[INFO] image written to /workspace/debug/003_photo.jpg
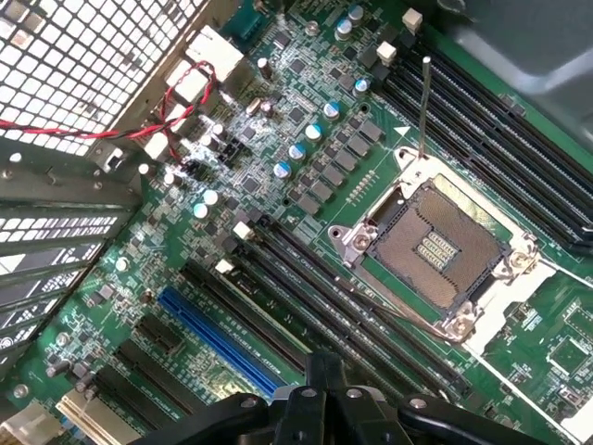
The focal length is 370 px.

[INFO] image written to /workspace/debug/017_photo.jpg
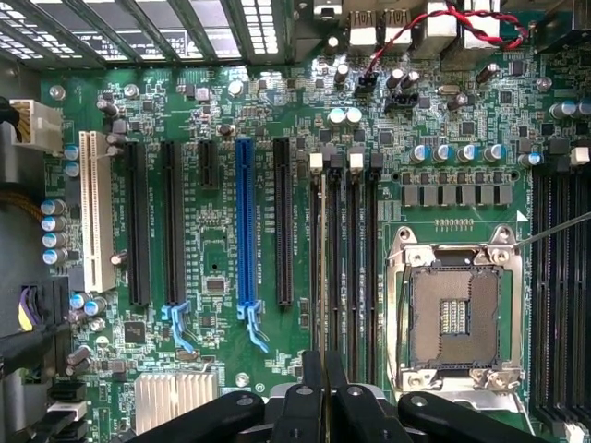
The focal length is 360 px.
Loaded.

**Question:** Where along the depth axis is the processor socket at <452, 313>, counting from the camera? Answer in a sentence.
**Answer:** In camera coordinates, the processor socket at <452, 313> has a depth of 20.6 cm.

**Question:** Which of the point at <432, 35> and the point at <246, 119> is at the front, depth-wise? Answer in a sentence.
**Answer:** The nearer to the camera, of the point at <432, 35> and the point at <246, 119>, is the point at <432, 35>.

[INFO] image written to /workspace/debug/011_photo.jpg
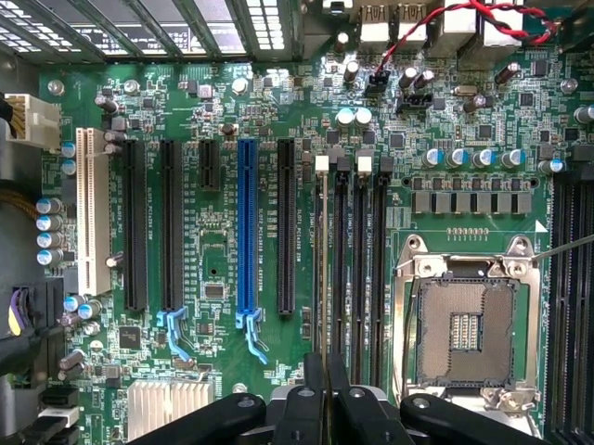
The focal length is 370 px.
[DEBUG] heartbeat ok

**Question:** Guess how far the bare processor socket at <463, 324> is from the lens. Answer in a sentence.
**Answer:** The bare processor socket at <463, 324> appears at a camera distance of 19.4 cm.

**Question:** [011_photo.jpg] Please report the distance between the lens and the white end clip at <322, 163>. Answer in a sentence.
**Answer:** In camera coordinates, the white end clip at <322, 163> has a depth of 17.7 cm.

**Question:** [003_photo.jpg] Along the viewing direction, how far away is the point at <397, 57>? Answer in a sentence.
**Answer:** The depth of the point at <397, 57> is 18.5 cm.

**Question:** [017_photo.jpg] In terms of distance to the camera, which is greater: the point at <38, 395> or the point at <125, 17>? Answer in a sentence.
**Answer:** From the camera's viewpoint, the farther of the point at <38, 395> and the point at <125, 17> is the point at <38, 395>.

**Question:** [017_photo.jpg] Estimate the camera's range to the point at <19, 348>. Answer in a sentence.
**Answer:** The range from the camera to the point at <19, 348> is 14.6 cm.

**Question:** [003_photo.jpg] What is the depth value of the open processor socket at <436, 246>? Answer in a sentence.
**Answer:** Looking through the camera, the open processor socket at <436, 246> is about 19.9 cm away.

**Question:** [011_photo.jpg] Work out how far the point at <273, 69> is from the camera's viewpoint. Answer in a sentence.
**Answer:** Measured from the camera, the point at <273, 69> is 19.5 cm away.

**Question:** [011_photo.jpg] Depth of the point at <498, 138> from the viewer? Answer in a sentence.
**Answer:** The range from the camera to the point at <498, 138> is 19.1 cm.

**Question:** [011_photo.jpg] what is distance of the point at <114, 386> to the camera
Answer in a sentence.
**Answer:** The point at <114, 386> sits 20.4 cm from the camera.

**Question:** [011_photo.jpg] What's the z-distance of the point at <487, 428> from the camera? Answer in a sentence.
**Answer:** The point at <487, 428> lies at roughly 8.9 cm from the camera.

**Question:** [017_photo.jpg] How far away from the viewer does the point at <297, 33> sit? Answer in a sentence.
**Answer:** Looking through the camera, the point at <297, 33> is about 19.5 cm away.

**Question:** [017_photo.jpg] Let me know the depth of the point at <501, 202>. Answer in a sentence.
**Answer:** The point at <501, 202> lies at roughly 19.8 cm from the camera.

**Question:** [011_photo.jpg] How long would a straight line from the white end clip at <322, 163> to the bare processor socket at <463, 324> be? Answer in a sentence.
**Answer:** A straight line from the white end clip at <322, 163> to the bare processor socket at <463, 324> would be 11.5 cm long.

